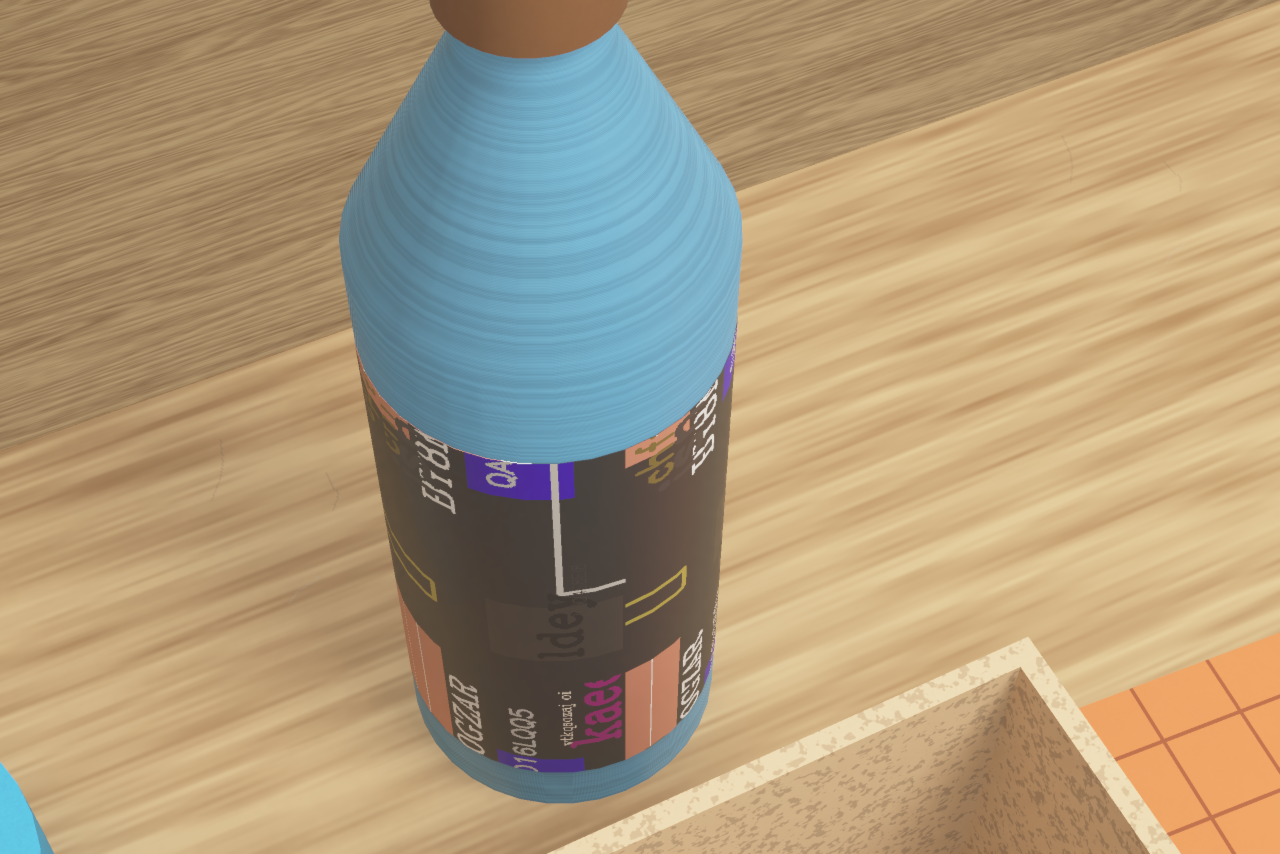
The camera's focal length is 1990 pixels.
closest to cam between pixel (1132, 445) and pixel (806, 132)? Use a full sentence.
Comparing pixel (1132, 445) with pixel (806, 132), the nearer to the camera is pixel (1132, 445).
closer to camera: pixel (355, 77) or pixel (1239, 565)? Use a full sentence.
Between pixel (355, 77) and pixel (1239, 565), the one closer to the camera is pixel (1239, 565).
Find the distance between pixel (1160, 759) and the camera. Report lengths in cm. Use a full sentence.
The z-distance from the camera to pixel (1160, 759) is 44cm.
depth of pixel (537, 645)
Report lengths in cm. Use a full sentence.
From the lens, pixel (537, 645) is about 38cm away.
